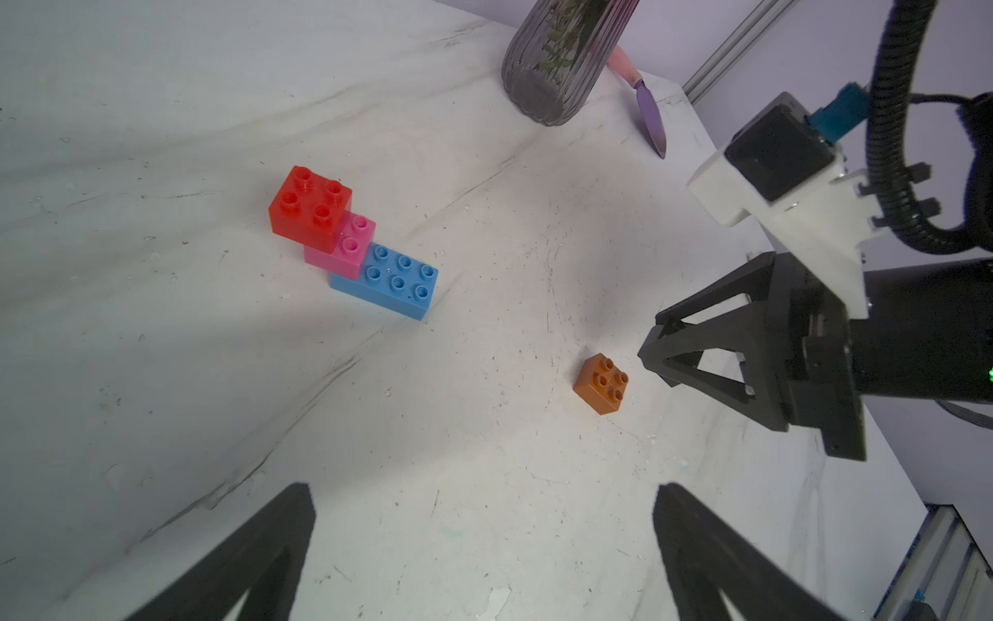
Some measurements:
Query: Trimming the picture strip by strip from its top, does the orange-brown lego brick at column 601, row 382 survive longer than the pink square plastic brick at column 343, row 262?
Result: Yes
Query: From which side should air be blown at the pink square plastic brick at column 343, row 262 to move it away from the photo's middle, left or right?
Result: Right
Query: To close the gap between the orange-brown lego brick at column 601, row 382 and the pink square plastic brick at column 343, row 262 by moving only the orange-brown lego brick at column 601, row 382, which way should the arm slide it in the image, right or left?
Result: Left
